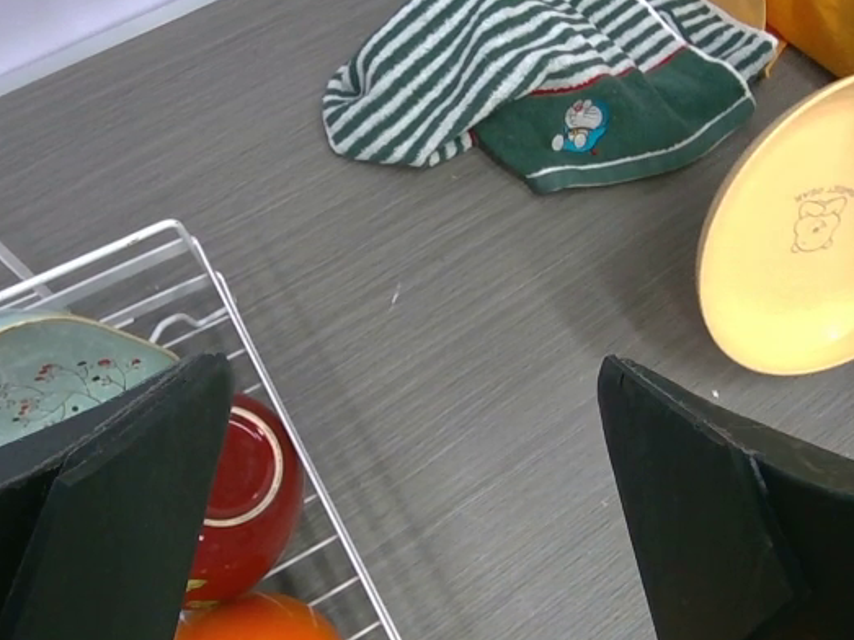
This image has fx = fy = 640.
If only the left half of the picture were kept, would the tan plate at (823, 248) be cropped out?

yes

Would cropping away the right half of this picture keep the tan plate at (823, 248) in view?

no

